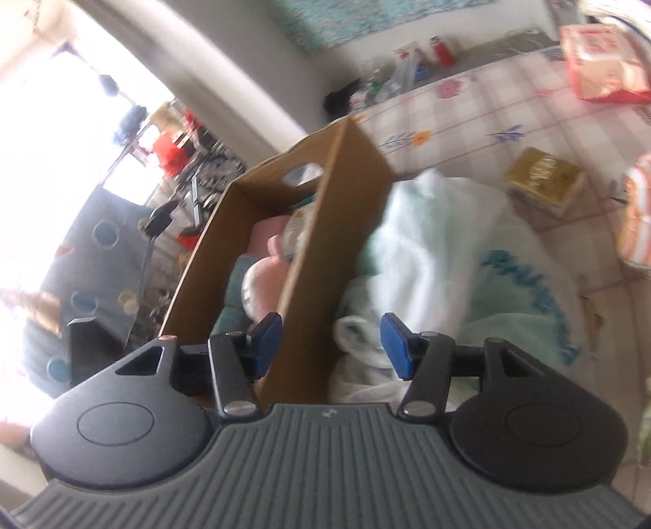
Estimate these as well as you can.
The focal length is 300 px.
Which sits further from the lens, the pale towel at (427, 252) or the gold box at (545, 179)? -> the gold box
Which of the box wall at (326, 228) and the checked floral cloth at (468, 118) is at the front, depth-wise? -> the box wall
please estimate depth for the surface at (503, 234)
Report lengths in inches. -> around 8.8 in
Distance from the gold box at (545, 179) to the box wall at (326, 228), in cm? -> around 25.0 cm
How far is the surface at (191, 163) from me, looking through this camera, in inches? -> around 85.0 in
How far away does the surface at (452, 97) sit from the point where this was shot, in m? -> around 0.498 m
